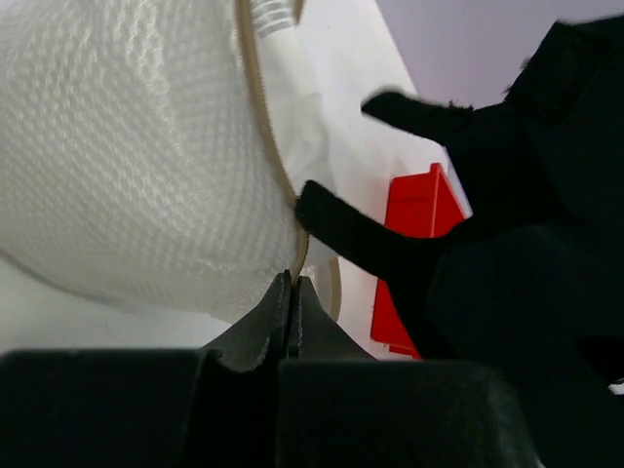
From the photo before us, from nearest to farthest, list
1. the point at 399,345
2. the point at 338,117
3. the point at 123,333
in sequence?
the point at 123,333, the point at 338,117, the point at 399,345

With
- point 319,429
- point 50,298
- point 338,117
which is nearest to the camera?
point 319,429

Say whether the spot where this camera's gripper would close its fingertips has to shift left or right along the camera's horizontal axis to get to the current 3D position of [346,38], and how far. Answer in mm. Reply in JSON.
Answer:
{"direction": "right", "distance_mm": 52}

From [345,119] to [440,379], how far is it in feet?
1.584

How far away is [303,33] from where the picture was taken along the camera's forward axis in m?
0.402

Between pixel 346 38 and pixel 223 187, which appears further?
pixel 346 38

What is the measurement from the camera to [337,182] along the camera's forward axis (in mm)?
468

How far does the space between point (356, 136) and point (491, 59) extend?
330 millimetres

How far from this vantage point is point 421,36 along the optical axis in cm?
62.3

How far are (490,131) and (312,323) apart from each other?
0.114m

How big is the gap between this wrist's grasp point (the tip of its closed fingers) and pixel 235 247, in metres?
0.028

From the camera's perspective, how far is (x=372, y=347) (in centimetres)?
55.9

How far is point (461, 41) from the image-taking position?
61.9 cm

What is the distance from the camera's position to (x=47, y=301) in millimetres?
197

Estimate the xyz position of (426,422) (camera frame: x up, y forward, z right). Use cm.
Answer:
(-1.5, 3.0, 0.9)

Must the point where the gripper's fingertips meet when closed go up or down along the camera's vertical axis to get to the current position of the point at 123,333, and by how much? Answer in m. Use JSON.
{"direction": "down", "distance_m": 0.042}

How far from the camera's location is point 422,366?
0.110ft

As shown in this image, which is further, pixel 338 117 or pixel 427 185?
pixel 427 185

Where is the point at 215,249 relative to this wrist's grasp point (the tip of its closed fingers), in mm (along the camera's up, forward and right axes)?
(13, 5, -32)

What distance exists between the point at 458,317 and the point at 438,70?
26.42 inches

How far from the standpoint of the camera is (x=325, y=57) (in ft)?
1.445

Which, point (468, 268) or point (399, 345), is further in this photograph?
point (399, 345)

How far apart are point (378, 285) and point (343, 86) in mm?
282

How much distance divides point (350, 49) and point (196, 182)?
428 millimetres

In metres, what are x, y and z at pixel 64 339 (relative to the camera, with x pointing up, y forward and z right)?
(-0.056, 0.204, -0.133)

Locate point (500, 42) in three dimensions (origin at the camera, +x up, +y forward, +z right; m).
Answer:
(0.314, 0.610, 0.307)

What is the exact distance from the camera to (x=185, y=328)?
27.3 cm
